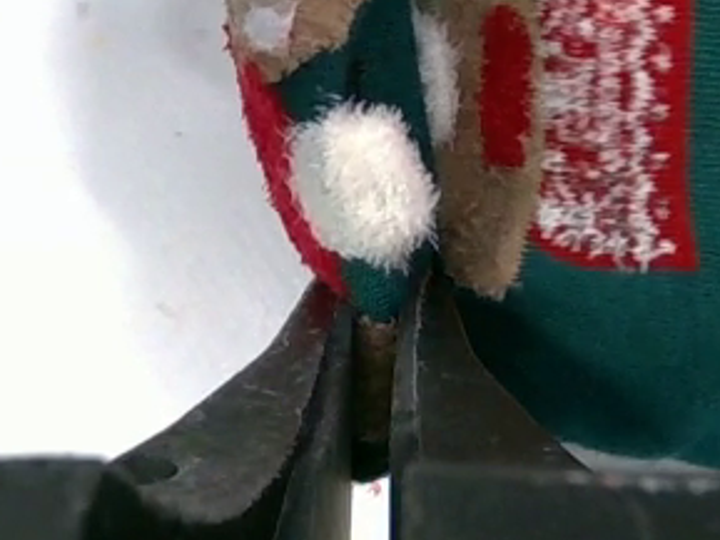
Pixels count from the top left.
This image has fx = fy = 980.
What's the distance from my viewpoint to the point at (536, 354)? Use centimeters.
12.8 centimeters

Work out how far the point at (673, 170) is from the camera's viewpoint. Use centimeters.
11.2 centimeters

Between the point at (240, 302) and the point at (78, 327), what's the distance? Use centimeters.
4.9 centimeters

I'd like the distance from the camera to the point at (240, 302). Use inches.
7.2 inches

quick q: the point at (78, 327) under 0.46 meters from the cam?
Yes

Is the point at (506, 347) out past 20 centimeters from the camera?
No

